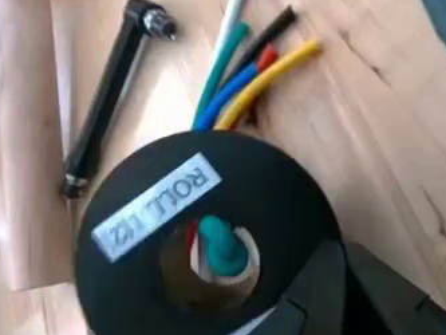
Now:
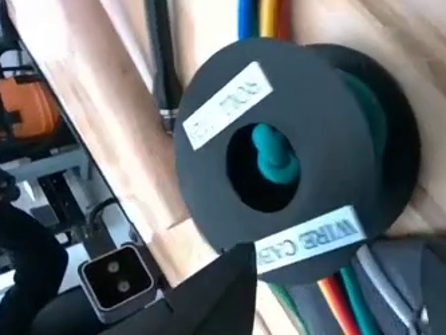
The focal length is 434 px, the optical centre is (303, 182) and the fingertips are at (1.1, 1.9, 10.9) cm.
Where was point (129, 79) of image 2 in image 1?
[47, 134]
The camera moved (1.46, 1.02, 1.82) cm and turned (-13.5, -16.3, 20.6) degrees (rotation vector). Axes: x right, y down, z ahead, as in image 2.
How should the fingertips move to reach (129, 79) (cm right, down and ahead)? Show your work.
Same point in image 1: (47, 134)
Lens distortion: small
Corrected for the turn = (47, 134) rotated by (13.5, 16.3, -20.6) degrees = (169, 106)
Disparity in x = 169 - 129 = 40 px
Pixels from centre = 169 - 303 = -134 px
Depth = (focal length * move right - pixels from centre * move ahead) / disparity = (434 * 1.46 - (-134) * 1.82) / 40 = (633.64 - (-243.88)) / 40 = 877.52 / 40 = 21.9 cm
Right of the camera = (x - centre x) * depth / focal length = (129 - 303) * 21.9 / 434 = -8.8 cm
Down from the camera = (y - centre y) * depth / focal length = (79 - 182) * 21.9 / 434 = -5.2 cm
From the fingertips = (right, down, depth) - fingertips = (-8.8, -5.2, 21.9) - (1.1, 1.9, 10.9) = (-9.9, -7.1, 11.0) cm
Between the fingers? no
